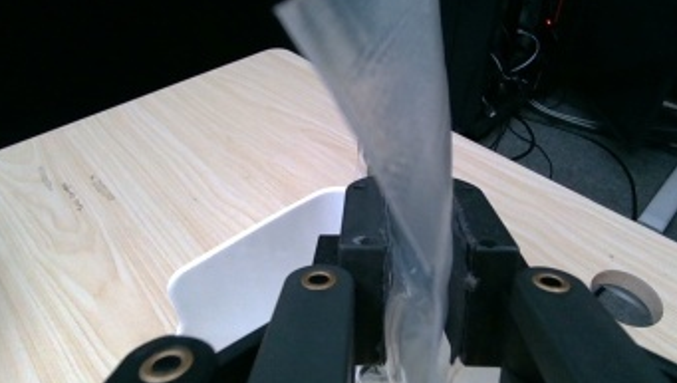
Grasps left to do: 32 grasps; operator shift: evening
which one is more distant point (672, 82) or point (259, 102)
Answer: It would be point (672, 82).
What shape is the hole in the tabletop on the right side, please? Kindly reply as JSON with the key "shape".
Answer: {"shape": "round"}
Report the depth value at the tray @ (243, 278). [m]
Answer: It's roughly 0.264 m from the lens.
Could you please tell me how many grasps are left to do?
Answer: 32 grasps
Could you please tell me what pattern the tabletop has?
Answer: The tabletop has a pale wood-grain pattern.
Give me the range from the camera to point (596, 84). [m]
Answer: About 1.437 m from the camera.
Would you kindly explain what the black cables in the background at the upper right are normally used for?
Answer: They are normally used to carry power or data between electronic devices.
